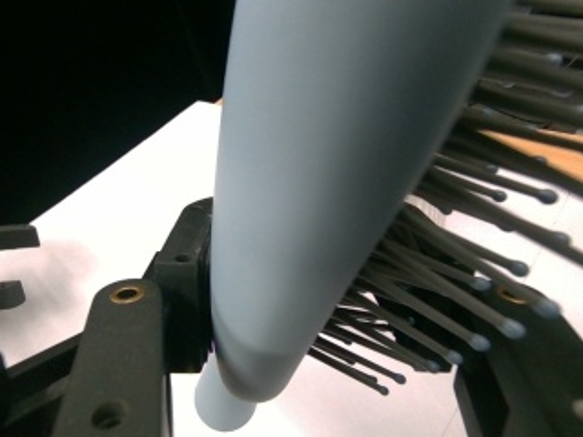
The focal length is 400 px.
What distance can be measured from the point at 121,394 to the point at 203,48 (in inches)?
58.73

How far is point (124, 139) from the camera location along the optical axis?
1201 mm

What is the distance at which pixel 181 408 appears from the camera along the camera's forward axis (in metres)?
0.278

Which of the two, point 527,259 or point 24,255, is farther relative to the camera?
point 24,255

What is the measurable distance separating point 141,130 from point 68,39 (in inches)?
12.96

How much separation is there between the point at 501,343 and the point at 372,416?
21.5 cm

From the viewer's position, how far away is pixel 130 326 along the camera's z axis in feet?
0.206

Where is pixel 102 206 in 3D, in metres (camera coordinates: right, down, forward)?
(-0.237, -0.015, 0.483)

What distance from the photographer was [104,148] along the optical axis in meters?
1.149

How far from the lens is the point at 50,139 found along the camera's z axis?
101.0cm

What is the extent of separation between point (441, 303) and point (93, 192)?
1.726ft

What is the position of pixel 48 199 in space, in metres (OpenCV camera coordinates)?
(-0.665, -0.052, 1.036)

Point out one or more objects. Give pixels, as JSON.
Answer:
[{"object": "hairbrush", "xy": [327, 173]}]

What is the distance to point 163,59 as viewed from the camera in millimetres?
1263

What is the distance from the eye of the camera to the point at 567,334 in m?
0.064

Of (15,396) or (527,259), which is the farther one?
(527,259)

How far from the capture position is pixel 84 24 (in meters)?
1.020

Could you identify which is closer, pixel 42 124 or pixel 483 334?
pixel 483 334
